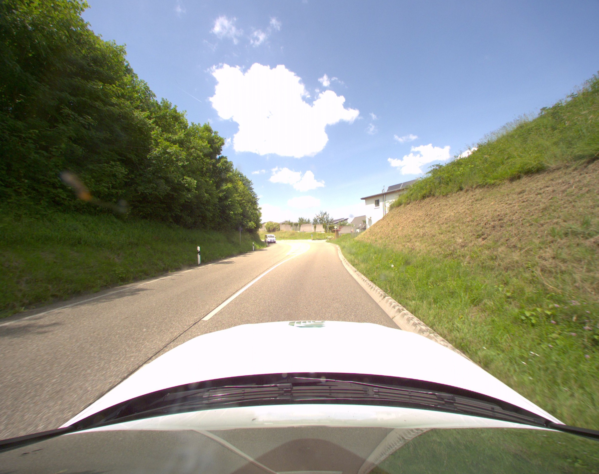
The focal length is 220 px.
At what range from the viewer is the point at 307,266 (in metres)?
11.7

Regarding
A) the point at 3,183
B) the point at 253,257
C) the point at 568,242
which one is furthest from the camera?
the point at 253,257

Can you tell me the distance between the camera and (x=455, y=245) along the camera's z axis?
6.62 m

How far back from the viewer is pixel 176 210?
51.4 ft

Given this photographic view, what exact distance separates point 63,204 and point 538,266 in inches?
610

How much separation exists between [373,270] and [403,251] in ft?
6.10

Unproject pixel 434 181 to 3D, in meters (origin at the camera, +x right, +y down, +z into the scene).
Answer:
(7.79, -3.19, 13.40)

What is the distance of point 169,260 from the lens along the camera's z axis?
11606mm

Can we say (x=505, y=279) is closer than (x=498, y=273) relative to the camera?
Yes

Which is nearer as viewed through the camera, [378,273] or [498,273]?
[498,273]

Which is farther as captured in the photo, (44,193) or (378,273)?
(44,193)

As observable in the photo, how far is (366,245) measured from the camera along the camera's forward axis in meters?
16.2

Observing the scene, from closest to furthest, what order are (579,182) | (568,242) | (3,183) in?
(568,242) < (579,182) < (3,183)

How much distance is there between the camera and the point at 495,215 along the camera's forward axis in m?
6.56

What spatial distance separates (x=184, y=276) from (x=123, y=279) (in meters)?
1.95

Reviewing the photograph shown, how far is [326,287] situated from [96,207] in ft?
38.4

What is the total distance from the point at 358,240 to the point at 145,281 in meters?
16.8

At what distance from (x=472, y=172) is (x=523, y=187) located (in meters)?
3.91

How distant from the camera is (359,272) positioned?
8529 mm

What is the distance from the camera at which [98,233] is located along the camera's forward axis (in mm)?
9229

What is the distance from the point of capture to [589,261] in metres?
3.33

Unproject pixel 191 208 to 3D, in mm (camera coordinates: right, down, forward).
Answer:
(-8963, -2162, 17912)

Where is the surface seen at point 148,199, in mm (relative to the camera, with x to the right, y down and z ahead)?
(-9083, -2075, 13074)
